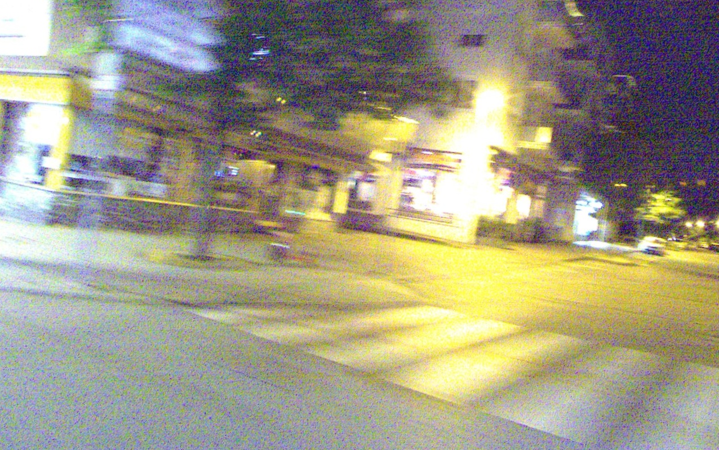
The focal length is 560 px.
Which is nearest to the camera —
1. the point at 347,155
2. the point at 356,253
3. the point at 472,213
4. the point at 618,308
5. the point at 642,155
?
the point at 618,308

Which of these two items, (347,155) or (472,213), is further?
(472,213)

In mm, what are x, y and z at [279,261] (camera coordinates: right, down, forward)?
(-1629, 722, 12045)

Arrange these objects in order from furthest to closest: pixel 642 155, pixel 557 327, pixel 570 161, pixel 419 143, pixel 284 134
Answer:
pixel 570 161 > pixel 642 155 > pixel 419 143 > pixel 284 134 > pixel 557 327

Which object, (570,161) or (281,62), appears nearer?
(281,62)

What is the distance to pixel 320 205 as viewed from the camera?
2018 centimetres

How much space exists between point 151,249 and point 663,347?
9354 mm

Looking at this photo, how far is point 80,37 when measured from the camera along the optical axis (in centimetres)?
1166

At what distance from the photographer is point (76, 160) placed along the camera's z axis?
14.7m

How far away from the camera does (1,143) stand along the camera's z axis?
14.8 m

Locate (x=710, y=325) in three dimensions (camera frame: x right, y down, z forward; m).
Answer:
(6.87, 1.91, 10.16)

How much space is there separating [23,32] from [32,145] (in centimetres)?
285

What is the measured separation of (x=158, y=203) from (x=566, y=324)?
10.5m

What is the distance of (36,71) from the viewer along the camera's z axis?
13.2 metres

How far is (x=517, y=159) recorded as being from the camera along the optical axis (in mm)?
29122

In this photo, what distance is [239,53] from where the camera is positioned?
9.03m

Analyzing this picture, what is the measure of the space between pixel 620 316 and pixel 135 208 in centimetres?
1141

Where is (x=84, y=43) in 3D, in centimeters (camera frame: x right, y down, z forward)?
(-539, -349, 1175)

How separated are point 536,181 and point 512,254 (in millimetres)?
11526

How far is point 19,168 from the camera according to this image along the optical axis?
1461 cm

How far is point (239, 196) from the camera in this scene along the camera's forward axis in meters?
17.8

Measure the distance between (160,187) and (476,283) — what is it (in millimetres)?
8417

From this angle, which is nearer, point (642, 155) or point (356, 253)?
point (356, 253)
